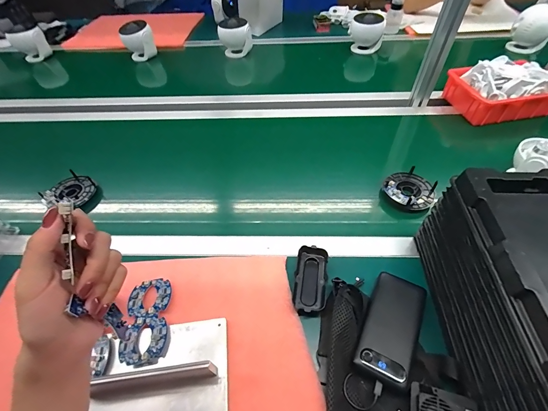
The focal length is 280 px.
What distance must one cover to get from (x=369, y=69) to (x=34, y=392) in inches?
49.64

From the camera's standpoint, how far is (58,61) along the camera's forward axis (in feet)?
4.081

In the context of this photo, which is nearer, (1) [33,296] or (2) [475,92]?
(1) [33,296]

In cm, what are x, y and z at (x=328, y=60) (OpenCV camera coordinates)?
(22.9, -61.2, 117.0)

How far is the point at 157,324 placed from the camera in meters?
0.409

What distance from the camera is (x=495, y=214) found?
332 millimetres

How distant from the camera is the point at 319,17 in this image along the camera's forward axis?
1.221m

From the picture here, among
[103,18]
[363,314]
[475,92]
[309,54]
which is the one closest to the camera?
[363,314]

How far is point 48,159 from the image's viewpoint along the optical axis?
3.007 ft

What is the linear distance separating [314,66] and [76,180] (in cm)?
101.9

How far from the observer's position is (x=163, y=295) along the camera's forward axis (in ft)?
1.450

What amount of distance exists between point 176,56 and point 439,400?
134.0 centimetres

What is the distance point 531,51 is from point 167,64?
1.388 metres

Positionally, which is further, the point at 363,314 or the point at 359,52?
the point at 359,52

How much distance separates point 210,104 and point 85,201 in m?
0.472

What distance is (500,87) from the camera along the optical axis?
719 millimetres

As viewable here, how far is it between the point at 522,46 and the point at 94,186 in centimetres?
145.0

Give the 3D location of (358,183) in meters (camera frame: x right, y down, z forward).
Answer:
(0.343, -0.090, 1.122)

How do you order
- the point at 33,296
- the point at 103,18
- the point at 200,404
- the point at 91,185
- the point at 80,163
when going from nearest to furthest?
the point at 33,296
the point at 200,404
the point at 91,185
the point at 80,163
the point at 103,18

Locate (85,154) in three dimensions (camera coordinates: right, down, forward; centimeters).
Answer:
(-62.5, -16.9, 91.9)

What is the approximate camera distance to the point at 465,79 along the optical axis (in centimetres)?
73.6

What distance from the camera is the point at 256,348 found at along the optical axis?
0.394m

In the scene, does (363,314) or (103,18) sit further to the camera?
(103,18)
